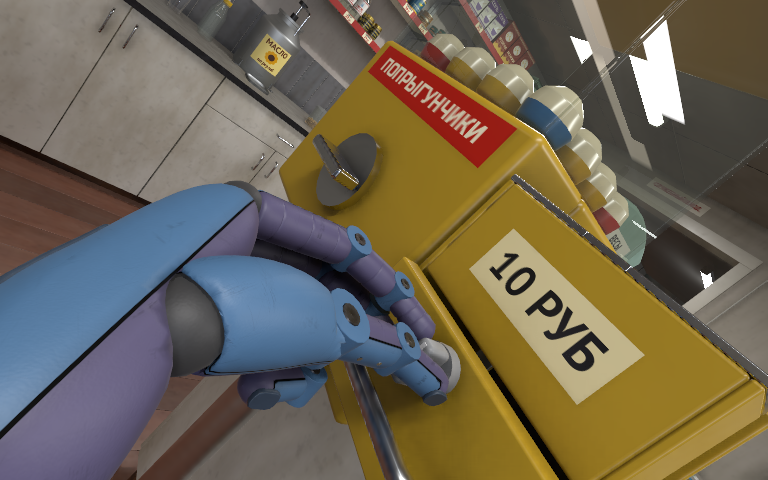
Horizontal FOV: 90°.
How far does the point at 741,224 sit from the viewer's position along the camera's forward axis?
228.6 centimetres

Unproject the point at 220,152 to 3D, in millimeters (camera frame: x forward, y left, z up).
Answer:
(1952, 827, 443)

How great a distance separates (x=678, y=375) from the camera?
0.494ft

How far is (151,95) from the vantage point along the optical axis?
169.0 cm

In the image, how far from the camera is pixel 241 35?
6.887ft

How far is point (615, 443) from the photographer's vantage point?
0.155 m

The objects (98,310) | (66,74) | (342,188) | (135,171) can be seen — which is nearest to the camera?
(98,310)

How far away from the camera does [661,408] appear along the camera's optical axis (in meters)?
0.150

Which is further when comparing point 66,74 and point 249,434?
point 66,74

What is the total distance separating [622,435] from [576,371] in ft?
0.093

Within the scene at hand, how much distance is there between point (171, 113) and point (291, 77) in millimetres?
806

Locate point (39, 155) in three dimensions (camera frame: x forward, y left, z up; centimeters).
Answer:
(173.1, 154.6, 37.9)

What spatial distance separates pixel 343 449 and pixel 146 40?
1.732m

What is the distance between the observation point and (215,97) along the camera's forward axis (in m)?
1.789

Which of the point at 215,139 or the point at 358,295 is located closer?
the point at 358,295

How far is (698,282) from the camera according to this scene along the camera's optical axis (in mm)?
4172

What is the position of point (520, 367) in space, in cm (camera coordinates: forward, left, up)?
(19.0, -6.7, -6.3)

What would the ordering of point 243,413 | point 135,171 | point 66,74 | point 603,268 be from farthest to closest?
point 135,171 > point 66,74 > point 243,413 > point 603,268

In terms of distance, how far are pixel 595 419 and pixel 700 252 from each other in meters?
4.193

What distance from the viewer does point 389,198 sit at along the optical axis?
1.007ft

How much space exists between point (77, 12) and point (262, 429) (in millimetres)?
1659

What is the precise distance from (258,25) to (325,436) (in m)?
1.986
